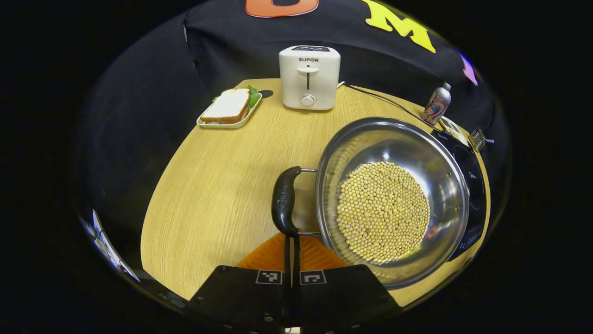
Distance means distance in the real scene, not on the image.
The distance of pixel (343, 192) from pixel (230, 192) is about one hundred seventy millimetres.
Pixel (215, 91) sits five hundred three millimetres from the camera.
The camera depth at pixel (343, 192) is two hundred seven millimetres.
